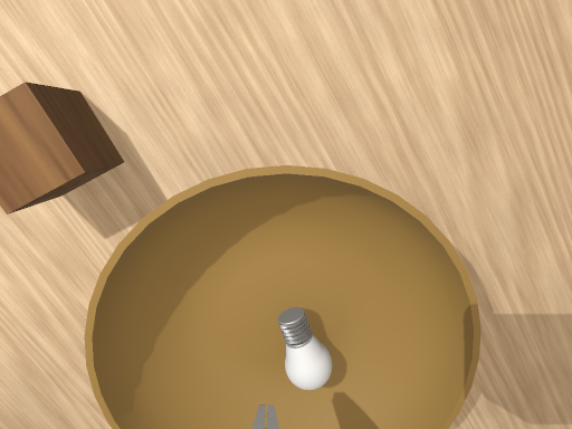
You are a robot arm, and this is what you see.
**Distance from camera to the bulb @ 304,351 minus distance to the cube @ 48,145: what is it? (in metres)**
0.039 metres.

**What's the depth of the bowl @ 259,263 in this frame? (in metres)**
I'd estimate 0.173 metres.

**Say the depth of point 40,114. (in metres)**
It's 0.123 metres away.

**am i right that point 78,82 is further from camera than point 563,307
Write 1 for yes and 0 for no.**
0

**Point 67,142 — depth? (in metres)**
Looks like 0.127 metres.

